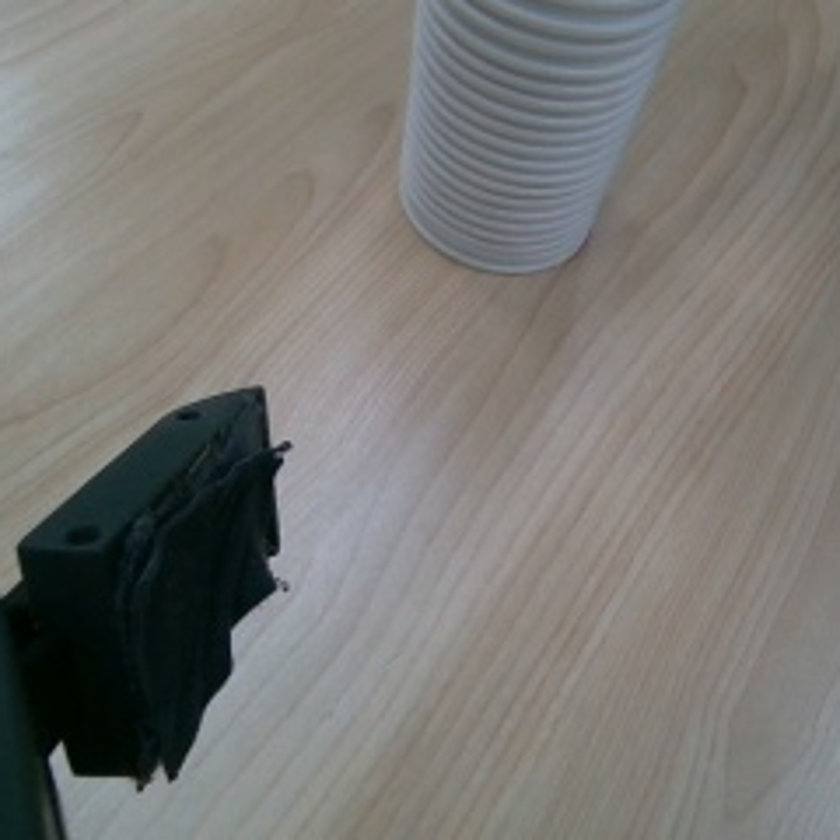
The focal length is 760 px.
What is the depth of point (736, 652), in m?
0.216
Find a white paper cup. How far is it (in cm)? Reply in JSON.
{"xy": [533, 68], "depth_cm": 19.6}
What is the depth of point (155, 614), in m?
0.061
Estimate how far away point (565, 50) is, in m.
0.191
